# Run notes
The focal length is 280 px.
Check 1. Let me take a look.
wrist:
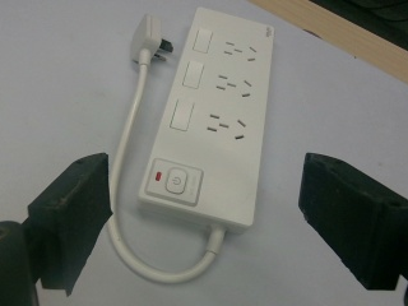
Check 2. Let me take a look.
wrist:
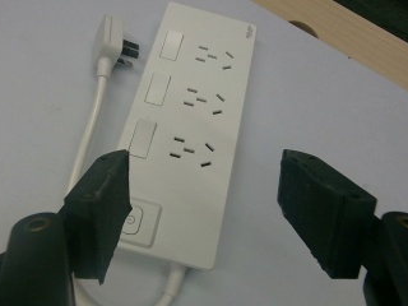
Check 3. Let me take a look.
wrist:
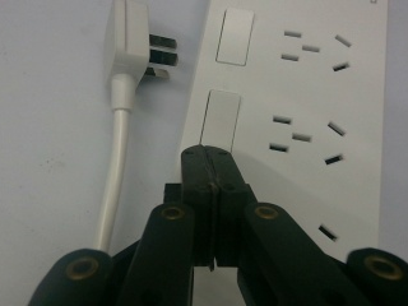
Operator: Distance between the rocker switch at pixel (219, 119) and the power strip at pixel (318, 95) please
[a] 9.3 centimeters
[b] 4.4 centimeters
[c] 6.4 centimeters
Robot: b
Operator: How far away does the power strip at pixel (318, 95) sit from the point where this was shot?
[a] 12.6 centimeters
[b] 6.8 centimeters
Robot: a
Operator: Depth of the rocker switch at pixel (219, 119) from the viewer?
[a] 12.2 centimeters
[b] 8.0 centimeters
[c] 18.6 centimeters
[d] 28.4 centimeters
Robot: a
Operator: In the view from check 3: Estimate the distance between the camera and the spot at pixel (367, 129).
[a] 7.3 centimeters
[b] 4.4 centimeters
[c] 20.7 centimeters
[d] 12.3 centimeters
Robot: d
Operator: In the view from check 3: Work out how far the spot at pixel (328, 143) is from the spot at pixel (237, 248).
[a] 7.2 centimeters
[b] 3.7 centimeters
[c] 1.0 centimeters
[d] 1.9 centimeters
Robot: a
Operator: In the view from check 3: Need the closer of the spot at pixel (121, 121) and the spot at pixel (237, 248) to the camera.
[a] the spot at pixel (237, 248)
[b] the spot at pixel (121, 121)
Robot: a
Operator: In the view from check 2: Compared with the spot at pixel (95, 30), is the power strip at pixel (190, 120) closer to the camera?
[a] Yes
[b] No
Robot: a
